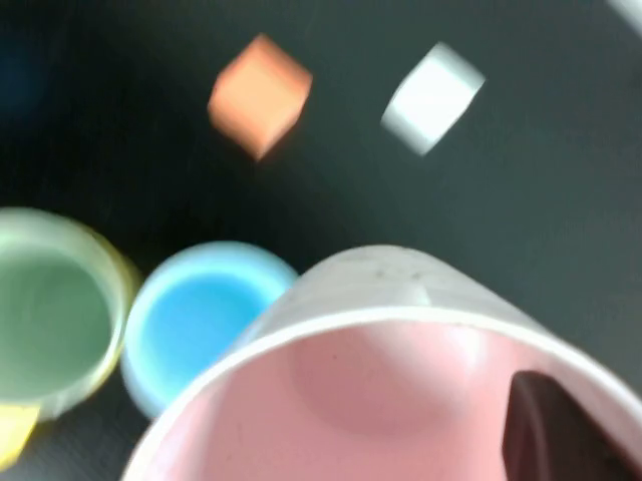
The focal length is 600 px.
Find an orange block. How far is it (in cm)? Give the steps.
Pixel: (259, 94)
Opposite edges: (227, 134), (291, 58)
Size in pixels = √((291 − 227)² + (134 − 58)²) = 99 px
Physical size ≈ 6.0 cm
Depth = focal length × physical size / size in pixels = 600 × 6.0 / 99 = 36.4 cm
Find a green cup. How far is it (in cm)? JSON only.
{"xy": [67, 286], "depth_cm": 32.2}
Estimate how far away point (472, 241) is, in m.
0.37
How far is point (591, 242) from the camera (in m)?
0.37
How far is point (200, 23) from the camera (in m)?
0.36
